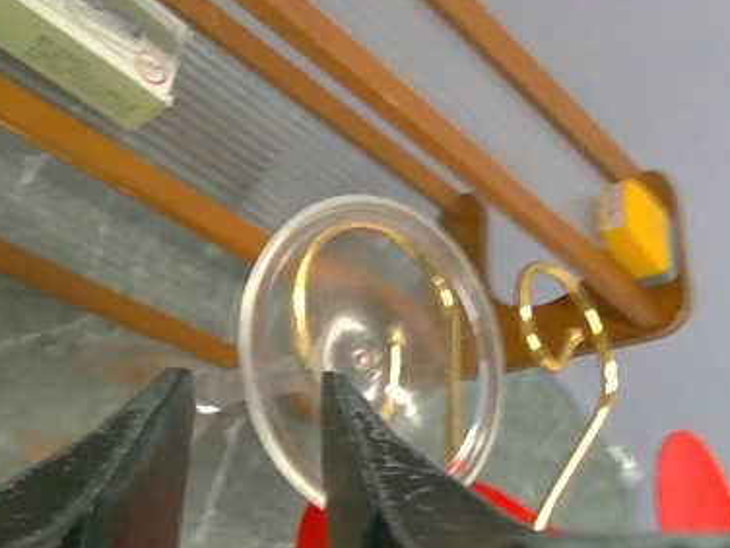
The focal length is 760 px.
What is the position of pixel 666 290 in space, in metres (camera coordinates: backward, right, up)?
(-0.438, 0.166, -0.010)

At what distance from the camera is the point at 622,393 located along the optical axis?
3.136 ft

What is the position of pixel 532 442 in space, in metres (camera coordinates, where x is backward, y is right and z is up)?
(-0.884, 0.190, -0.192)

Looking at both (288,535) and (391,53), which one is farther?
(288,535)

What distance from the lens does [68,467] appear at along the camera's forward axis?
0.090 metres

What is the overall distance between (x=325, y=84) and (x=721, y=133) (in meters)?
0.352

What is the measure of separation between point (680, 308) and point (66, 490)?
0.407m

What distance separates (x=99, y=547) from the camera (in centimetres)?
7.4

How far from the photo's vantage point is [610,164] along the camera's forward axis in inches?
17.75

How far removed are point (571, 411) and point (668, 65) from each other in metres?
0.490

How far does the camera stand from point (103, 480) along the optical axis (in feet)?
0.276

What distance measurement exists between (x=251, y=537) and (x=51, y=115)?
1.128 ft

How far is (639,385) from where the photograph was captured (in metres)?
0.935

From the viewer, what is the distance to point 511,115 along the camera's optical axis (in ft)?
1.275

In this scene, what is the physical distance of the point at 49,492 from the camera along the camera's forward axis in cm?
8.0

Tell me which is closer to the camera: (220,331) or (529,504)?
(220,331)

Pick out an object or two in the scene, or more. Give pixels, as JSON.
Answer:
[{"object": "wine glass", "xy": [367, 331]}]

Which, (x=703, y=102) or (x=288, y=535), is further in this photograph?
(x=703, y=102)
